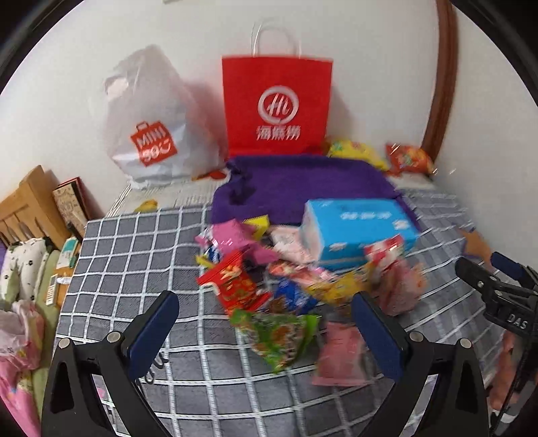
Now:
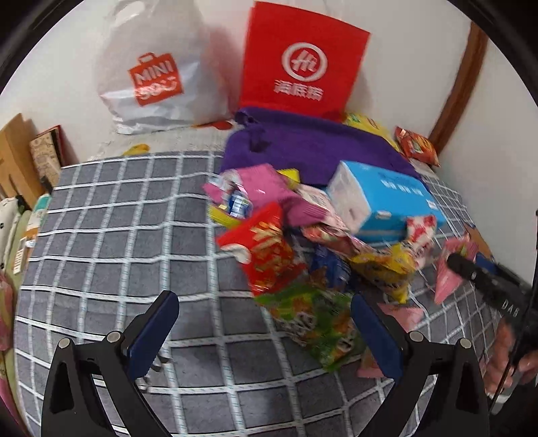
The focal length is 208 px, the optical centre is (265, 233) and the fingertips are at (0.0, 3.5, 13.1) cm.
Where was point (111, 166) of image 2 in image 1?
[126, 222]
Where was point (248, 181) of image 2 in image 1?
[218, 235]
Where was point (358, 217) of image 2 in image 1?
[318, 250]
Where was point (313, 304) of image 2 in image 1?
[251, 323]
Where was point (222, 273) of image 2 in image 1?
[207, 302]
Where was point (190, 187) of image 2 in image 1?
[187, 237]
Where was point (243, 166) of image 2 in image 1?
[220, 221]
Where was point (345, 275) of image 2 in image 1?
[302, 300]
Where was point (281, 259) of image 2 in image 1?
[244, 291]
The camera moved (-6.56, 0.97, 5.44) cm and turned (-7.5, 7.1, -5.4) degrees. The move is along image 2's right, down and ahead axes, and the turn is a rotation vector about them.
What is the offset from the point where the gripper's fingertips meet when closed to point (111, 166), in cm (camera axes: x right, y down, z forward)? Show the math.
In image 1: (126, 222)
Lens distortion: too large to triangulate
Estimated depth ≈ 22.3 cm
Right of the camera ≈ -21.9 cm
Down from the camera ≈ -9.5 cm
Offset = (right, down, depth) - fingertips = (-21.9, -9.5, 22.3) - (0.0, 3.5, 13.1) = (-21.9, -13.0, 9.2) cm
Is that point where the fingertips would close? no
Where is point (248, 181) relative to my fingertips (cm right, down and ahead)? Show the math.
In image 1: (218, 235)
Lens distortion: small
Corrected for the turn = (218, 235) rotated by (7.5, -7.1, 5.4) degrees = (191, 201)
Parallax in x = 191 - 248 = -57 px
Pixels from centre = 191 - 265 = -74 px
Depth = (focal length * move right - pixels from centre * move ahead) / parallax = (208 * (-6.56) - (-74) * 5.44) / (-57) = (-1364.48 - (-402.56)) / (-57) = -961.92 / (-57) = 16.9 cm
Right of the camera = (x - centre x) * depth / focal length = (248 - 265) * 16.9 / 208 = -1.4 cm
Down from the camera = (y - centre y) * depth / focal length = (181 - 233) * 16.9 / 208 = -4.2 cm
Offset = (right, down, depth) - fingertips = (-1.4, -4.2, 16.9) - (0.0, 3.5, 13.1) = (-1.4, -7.7, 3.8) cm
Is that point where the fingertips would close? no
